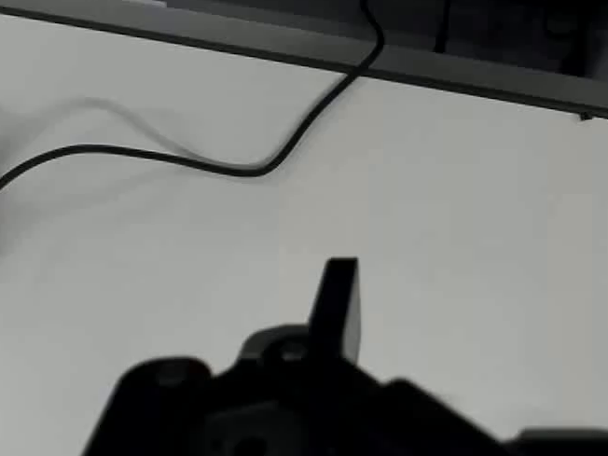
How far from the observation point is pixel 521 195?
50.0cm

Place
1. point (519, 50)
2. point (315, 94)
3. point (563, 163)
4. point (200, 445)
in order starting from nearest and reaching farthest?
point (200, 445), point (563, 163), point (315, 94), point (519, 50)

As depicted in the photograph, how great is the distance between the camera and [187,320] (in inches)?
21.90

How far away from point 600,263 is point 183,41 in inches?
14.82

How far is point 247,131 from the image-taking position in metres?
0.55

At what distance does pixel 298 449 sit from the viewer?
12.0 cm

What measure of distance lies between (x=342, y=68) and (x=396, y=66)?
0.05 metres

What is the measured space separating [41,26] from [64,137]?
0.292 ft

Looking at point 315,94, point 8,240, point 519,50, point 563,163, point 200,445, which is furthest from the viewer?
point 519,50

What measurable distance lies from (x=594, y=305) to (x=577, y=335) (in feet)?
0.09

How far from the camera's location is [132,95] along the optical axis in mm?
560

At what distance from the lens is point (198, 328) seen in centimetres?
55.6

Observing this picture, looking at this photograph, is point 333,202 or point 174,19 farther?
point 174,19

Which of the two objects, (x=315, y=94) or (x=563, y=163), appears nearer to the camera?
(x=563, y=163)

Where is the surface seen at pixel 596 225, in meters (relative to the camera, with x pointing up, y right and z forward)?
(0.001, 0.222, 0.495)

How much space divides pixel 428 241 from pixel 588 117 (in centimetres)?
15.6

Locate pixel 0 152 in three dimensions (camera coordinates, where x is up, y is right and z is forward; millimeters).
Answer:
(61, -234, 581)

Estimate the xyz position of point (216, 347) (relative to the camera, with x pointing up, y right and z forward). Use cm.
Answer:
(-9.2, -6.5, 55.5)

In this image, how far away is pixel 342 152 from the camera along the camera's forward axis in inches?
20.47

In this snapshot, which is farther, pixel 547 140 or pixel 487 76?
pixel 487 76

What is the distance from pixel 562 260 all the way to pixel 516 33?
425mm

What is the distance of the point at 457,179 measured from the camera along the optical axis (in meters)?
0.51

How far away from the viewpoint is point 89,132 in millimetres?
567
